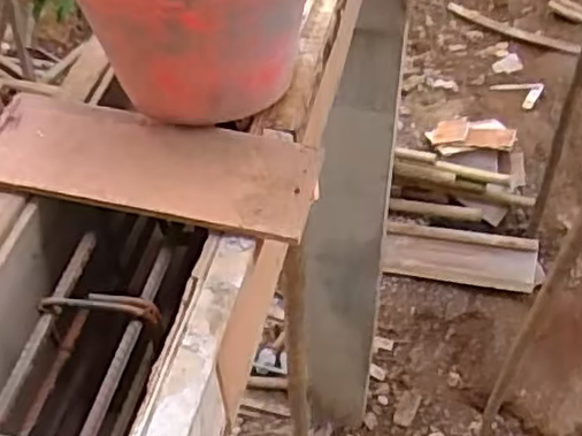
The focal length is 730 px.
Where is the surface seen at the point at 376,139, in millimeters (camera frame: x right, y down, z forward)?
(269, -244, 2295)

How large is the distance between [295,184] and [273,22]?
0.161 m

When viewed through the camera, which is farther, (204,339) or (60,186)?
(60,186)

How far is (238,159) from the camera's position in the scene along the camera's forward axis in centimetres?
75.6

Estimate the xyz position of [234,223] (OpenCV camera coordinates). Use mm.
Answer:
(-54, 6, 708)

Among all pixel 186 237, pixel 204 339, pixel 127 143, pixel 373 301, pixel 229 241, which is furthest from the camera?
pixel 373 301

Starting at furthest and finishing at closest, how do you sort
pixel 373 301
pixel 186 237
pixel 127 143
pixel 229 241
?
pixel 373 301 > pixel 186 237 > pixel 127 143 > pixel 229 241

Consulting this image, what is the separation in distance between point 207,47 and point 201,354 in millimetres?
305

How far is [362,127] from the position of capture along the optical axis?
7.465 feet

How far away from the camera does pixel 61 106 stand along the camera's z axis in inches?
31.30

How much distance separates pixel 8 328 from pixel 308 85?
0.420 meters

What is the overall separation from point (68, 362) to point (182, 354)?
20.0 centimetres

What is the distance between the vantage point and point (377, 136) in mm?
2285

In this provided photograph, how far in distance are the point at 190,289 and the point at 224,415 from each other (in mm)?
283

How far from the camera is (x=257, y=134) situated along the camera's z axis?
31.82 inches

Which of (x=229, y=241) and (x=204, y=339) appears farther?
(x=229, y=241)

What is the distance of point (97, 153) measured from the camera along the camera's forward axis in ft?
2.527

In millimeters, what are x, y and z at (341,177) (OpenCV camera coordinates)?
(167, -133, 2439)

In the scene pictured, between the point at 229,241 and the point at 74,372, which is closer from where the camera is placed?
the point at 229,241

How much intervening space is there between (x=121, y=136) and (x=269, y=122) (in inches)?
6.29

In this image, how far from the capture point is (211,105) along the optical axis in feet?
2.549

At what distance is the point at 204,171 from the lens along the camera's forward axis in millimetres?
741

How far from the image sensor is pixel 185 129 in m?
0.790
